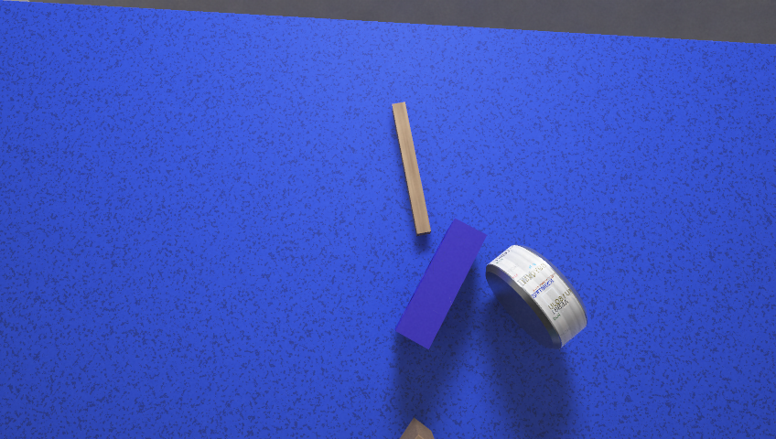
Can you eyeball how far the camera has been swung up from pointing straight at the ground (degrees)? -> Approx. 12 degrees.
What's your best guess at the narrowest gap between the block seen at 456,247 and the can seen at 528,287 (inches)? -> Approx. 0.5 in.
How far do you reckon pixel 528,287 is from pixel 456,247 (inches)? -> Approx. 2.6 in.
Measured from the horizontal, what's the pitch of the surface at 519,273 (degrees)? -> Approx. 35 degrees.
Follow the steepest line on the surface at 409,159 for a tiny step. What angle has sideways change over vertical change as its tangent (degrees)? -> Approx. 90 degrees.
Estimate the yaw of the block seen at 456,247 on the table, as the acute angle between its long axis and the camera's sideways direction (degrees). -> Approx. 61 degrees.
